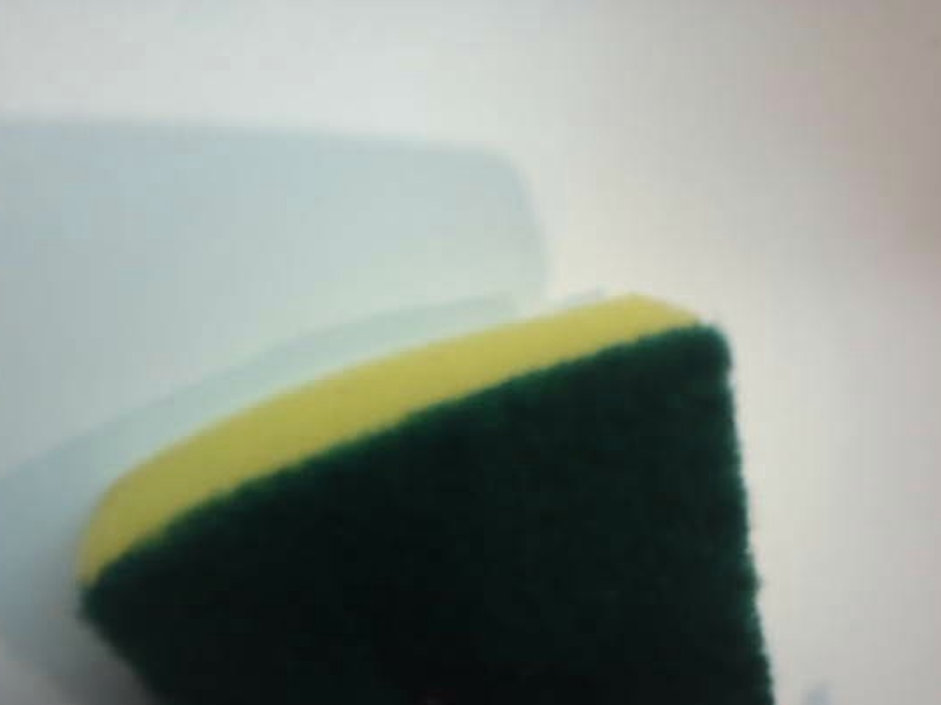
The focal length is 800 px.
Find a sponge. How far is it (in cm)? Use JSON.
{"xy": [488, 523], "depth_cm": 8.2}
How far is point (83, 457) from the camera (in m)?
0.089
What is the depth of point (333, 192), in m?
0.100
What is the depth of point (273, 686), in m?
0.076
